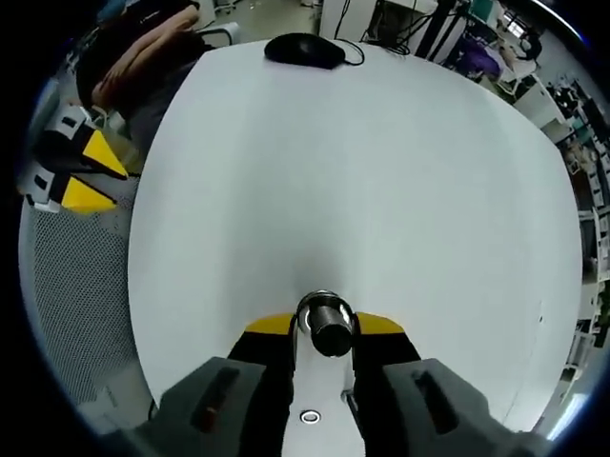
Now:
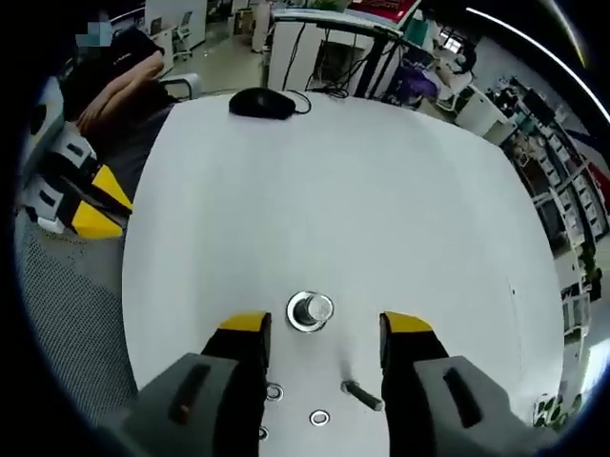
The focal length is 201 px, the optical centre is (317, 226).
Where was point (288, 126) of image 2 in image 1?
[334, 78]
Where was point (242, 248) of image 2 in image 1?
[260, 223]
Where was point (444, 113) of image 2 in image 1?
[503, 96]
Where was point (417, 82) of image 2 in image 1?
[479, 57]
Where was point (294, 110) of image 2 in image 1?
[344, 61]
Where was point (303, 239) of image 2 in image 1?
[336, 221]
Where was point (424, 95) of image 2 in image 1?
[485, 72]
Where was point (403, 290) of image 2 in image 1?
[438, 302]
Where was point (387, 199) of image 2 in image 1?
[444, 185]
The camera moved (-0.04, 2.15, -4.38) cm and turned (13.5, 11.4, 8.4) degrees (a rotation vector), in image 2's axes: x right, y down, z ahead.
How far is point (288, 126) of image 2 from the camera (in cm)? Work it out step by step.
In image 1: (334, 78)
Lens distortion: too large to triangulate
Depth ≈ 28.2 cm
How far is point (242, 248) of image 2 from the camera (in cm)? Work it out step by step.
In image 1: (260, 223)
Lens distortion: small
With the camera's turn undone = (260, 223) rotated by (-13.5, -11.4, -8.4) degrees = (215, 286)
Parallax in y = 286 - 248 = 38 px
Pixels from centre = 286 - 226 = 60 px
Depth = (focal length × move down - pixels from centre × move ahead) / parallax = (201 × 2.15 - 60 × (-4.38)) / 38 = (432.15 - (-262.8)) / 38 = 694.95 / 38 = 18.3 cm
